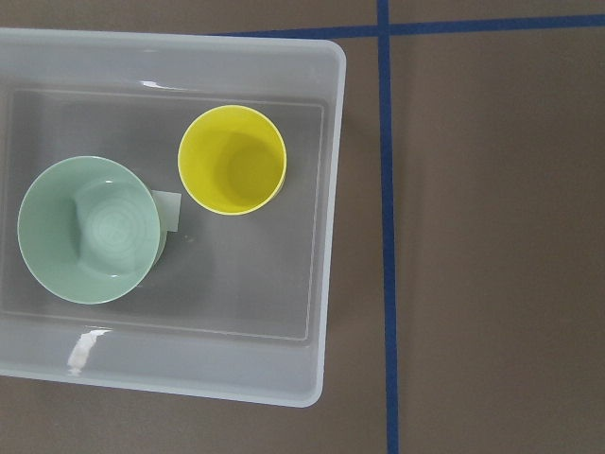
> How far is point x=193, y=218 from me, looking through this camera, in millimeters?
Roughly 392 millimeters.
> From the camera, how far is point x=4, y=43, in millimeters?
Roughly 311 millimeters.
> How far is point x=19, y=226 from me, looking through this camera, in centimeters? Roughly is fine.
Roughly 35 centimeters.
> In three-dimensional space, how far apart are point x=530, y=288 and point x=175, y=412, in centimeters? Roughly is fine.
Roughly 33 centimeters.
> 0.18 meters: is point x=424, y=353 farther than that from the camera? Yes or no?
Yes.
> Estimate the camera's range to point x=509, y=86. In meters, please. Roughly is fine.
Roughly 0.37 meters.
